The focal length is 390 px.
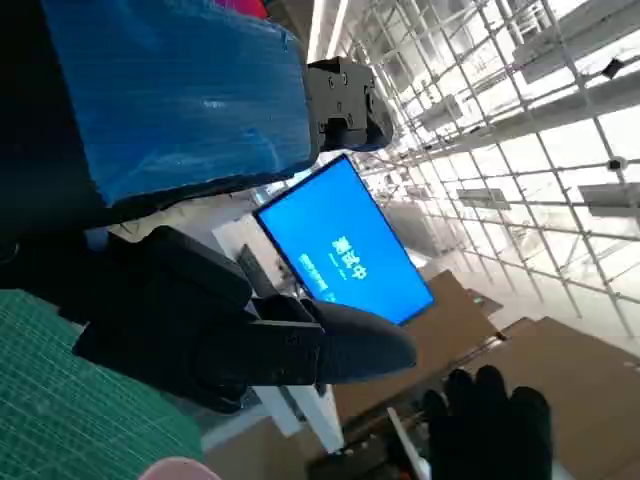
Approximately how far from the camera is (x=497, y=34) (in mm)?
2946

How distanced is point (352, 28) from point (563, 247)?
12.366 ft

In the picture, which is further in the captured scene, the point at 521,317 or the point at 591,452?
the point at 521,317

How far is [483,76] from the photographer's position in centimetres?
336.9

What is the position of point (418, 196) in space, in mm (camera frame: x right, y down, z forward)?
(1444, -668, 5687)

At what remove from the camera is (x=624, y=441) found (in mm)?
2136

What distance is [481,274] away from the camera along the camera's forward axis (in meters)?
5.21

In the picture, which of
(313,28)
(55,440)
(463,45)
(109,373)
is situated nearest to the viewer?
(55,440)

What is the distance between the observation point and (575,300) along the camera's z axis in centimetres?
371.3

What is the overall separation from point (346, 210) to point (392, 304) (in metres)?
0.34

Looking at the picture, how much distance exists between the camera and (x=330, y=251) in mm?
1246

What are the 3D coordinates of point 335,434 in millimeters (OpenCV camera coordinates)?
(48, 549, 1117)

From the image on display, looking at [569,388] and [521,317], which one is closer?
[569,388]

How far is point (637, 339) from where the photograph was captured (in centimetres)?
307.4

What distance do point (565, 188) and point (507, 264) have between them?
5.202 ft

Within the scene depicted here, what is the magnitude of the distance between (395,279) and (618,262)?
283.8 cm

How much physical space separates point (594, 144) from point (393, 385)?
254.0cm

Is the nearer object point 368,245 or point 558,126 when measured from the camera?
point 368,245

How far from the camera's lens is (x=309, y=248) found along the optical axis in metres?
1.24

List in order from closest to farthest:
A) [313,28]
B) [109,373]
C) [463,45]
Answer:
[109,373] → [463,45] → [313,28]

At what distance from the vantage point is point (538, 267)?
4.10 metres

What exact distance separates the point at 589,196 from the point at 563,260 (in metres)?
1.02

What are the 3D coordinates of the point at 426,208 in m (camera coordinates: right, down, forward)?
(1.569, -0.497, 5.720)
